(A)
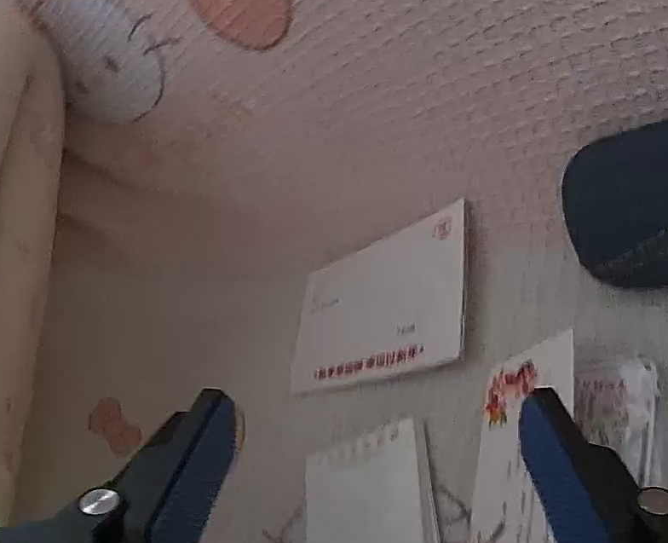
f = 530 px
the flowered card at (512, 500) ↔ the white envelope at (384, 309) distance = 14.0 centimeters
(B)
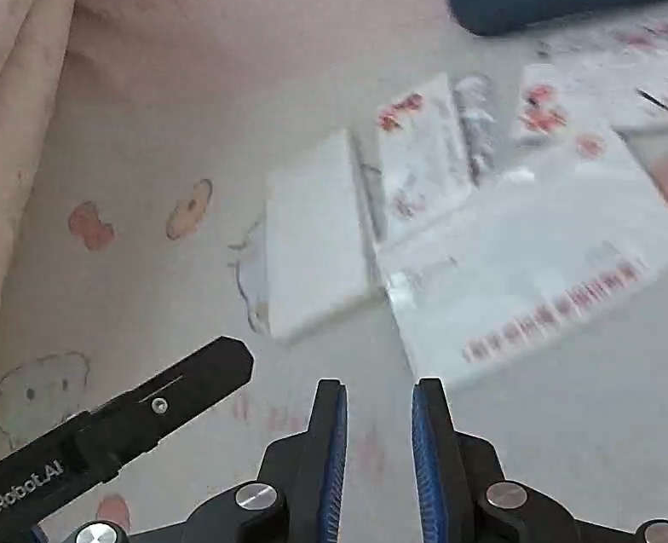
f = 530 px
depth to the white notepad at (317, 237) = 33.4 centimeters
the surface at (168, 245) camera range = 46.1 centimeters
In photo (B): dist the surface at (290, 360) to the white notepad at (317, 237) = 8.2 centimeters
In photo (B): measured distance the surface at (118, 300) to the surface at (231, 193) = 16.1 centimeters
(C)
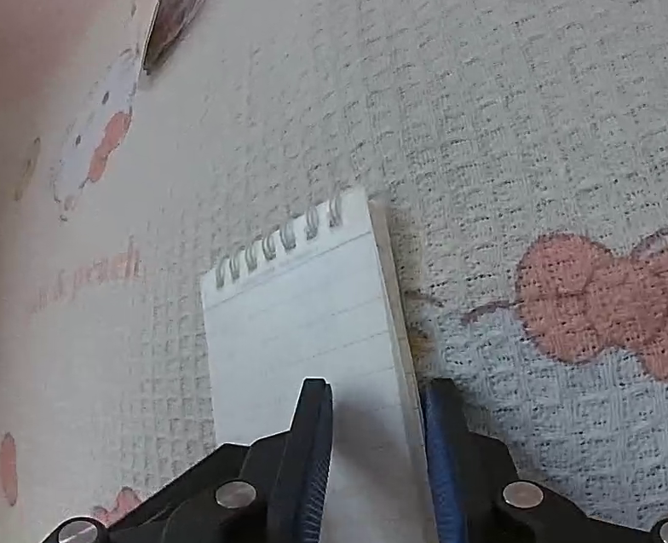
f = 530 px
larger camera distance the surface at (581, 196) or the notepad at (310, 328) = The notepad at (310, 328)
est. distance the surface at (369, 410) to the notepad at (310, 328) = 3.1 centimeters
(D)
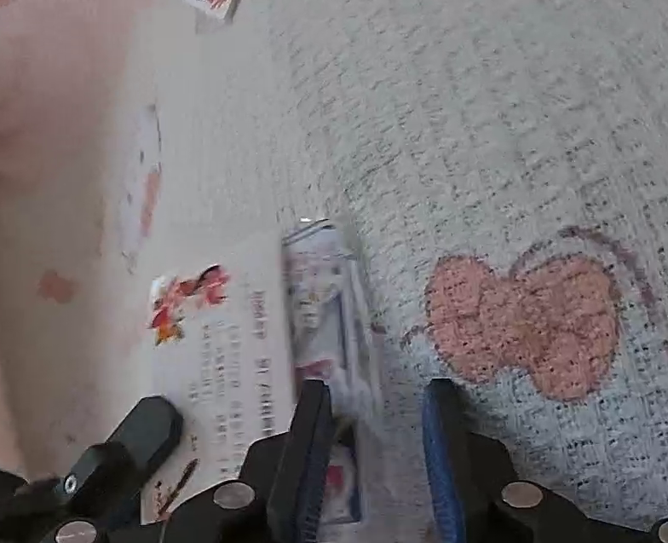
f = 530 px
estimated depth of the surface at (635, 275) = 8.2 centimeters
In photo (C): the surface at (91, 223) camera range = 28.9 centimeters
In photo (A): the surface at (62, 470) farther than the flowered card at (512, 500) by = 23.4 centimeters
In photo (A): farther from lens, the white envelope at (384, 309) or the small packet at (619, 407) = The white envelope
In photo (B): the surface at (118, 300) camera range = 47.8 centimeters
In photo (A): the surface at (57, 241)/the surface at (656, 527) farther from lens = The surface at (57, 241)
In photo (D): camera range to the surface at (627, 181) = 8.4 centimeters
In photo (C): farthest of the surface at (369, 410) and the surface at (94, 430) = The surface at (94, 430)
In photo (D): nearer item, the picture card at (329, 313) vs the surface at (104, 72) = The picture card at (329, 313)
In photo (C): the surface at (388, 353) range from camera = 12.7 centimeters
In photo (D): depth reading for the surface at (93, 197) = 56.3 centimeters
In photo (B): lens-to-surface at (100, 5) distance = 49.4 centimeters
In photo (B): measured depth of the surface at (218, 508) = 7.6 centimeters
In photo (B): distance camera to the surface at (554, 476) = 18.1 centimeters
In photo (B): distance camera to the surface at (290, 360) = 30.2 centimeters
